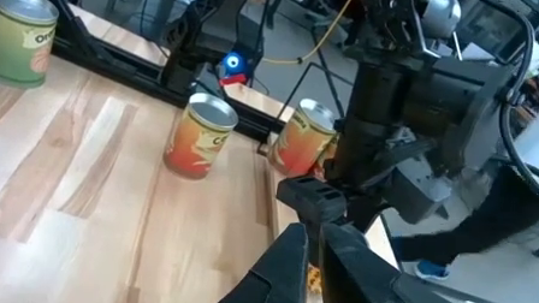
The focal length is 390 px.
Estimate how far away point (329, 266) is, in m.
0.091
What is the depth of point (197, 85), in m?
0.659
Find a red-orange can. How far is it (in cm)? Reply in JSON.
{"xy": [306, 134], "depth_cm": 54.1}
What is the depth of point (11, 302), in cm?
31.9
